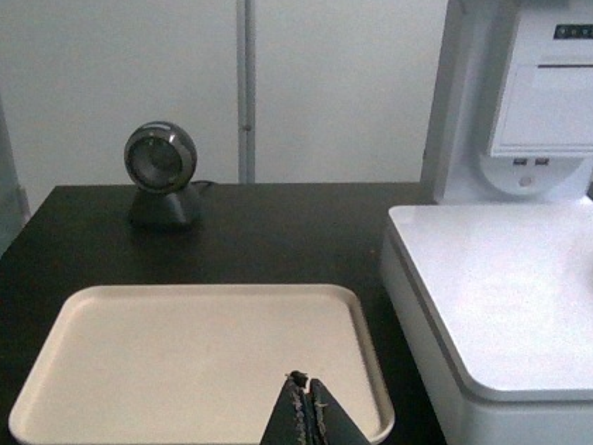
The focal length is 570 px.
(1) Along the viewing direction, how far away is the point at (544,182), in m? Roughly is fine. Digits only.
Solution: 0.67
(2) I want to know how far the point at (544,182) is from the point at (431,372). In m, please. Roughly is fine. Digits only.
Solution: 0.34
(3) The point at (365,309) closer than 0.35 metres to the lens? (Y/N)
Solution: N
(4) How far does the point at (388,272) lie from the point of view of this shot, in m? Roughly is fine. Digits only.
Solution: 0.57
